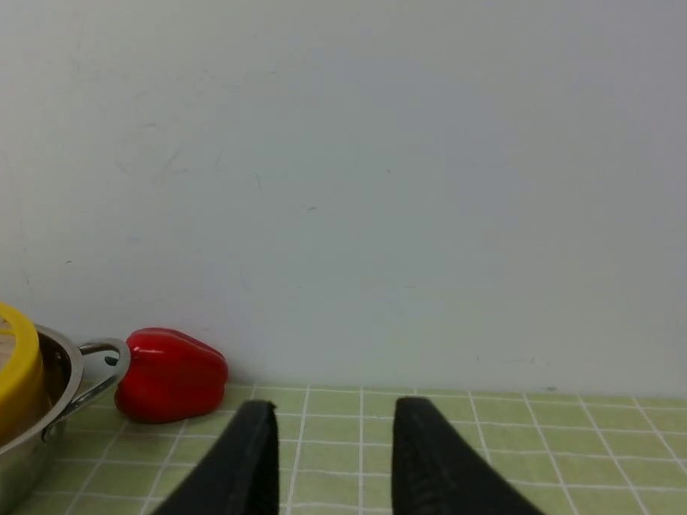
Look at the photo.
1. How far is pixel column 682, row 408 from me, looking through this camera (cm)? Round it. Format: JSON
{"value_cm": 60}
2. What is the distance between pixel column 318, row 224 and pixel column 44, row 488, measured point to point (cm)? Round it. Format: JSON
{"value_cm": 29}
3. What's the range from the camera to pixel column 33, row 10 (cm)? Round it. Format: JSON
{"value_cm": 53}
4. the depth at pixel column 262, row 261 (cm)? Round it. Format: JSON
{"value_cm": 59}
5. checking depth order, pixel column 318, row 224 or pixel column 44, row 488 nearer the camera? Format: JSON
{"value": "pixel column 44, row 488"}
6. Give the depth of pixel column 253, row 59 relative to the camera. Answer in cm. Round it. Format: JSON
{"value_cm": 54}
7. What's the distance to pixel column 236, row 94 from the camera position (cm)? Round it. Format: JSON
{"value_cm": 55}
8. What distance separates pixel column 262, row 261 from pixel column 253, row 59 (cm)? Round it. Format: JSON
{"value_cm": 17}
